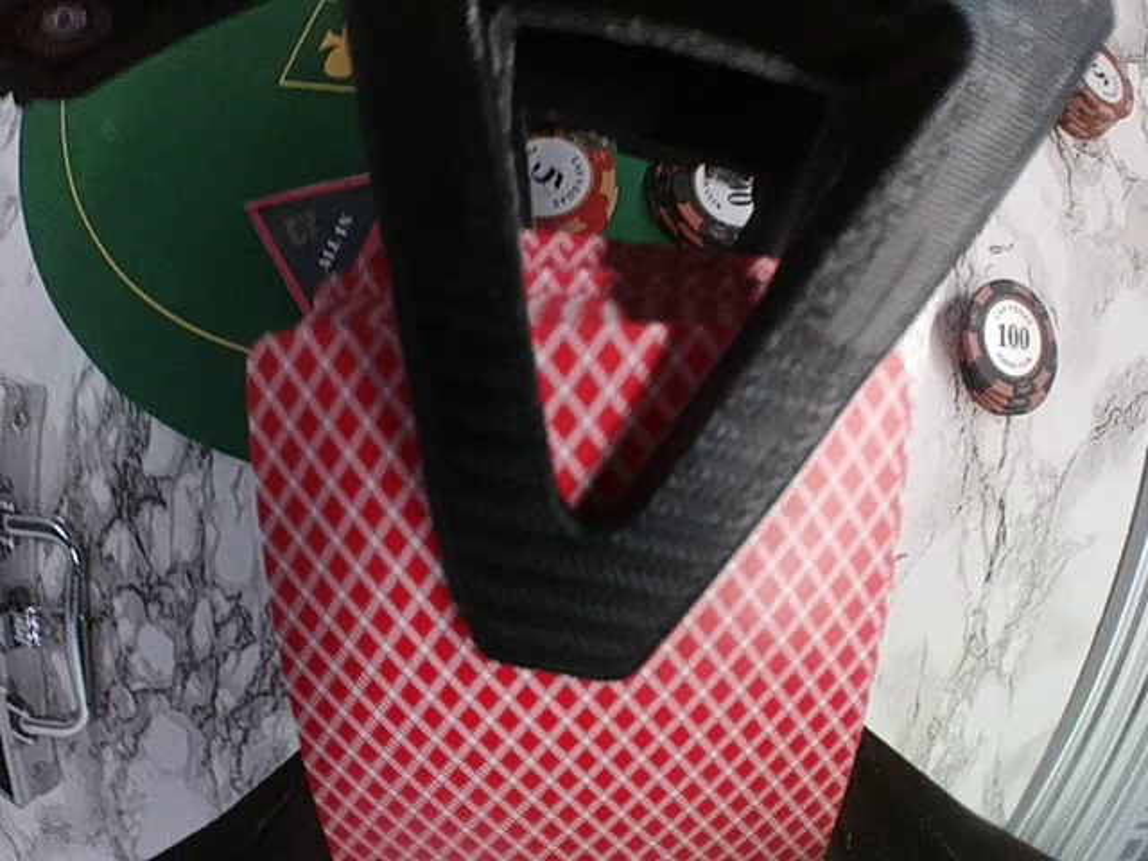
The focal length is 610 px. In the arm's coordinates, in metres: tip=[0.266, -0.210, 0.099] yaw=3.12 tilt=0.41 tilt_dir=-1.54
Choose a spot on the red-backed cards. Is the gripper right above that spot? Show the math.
Red-backed cards: at (592, 756)
Spot straight below the gripper: (598, 608)
Gap right in the image ≈ 0.002 m
Gap up in the image ≈ 0.023 m (measured in the arm's xy plane; from this camera angle, the point appears below the landing spot)
Image right, in the arm's axes = (cos(yaw), sin(yaw)) = (cos(3.12), sin(3.12)) = (-1.000, 0.022)
Image up, in the arm's axes = (-sin(yaw), cos(yaw)) = (-0.022, -1.000)
Move = gap right · image right + gap up · image up = 0.002 · (-1.000, 0.022) + 0.023 · (-0.022, -1.000) = (-0.003, -0.023) m
New position = tip + move = (0.266, -0.210) + (-0.003, -0.023) = (0.263, -0.233) m
Length of the move = √((-0.003)² + (-0.023)²) = 0.023 m
Lined up (within 0.02 m)? 0.023 ≥ 0.02, so no
